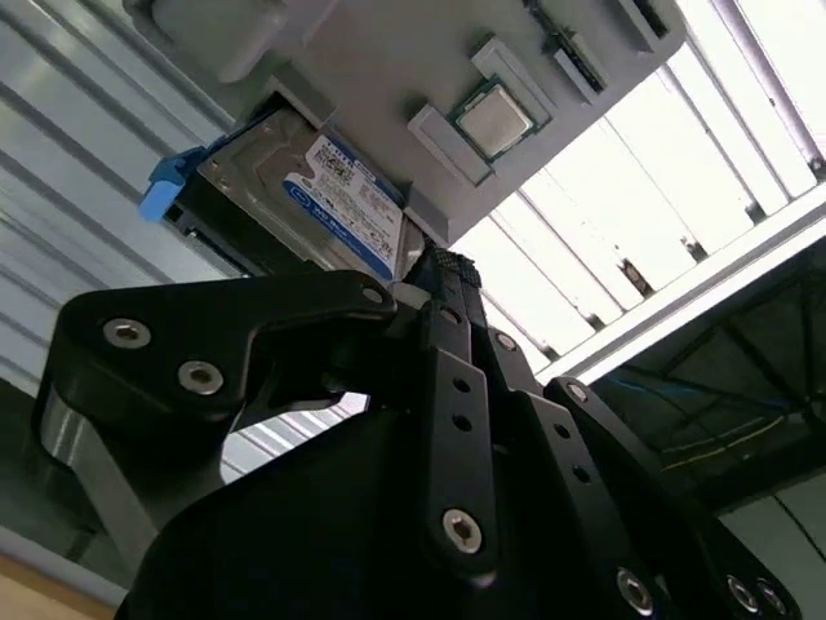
the small square silver processor chip at pixel 494,122 - width (millimetres) = 30
camera depth of the small square silver processor chip at pixel 494,122 (millimetres) = 279
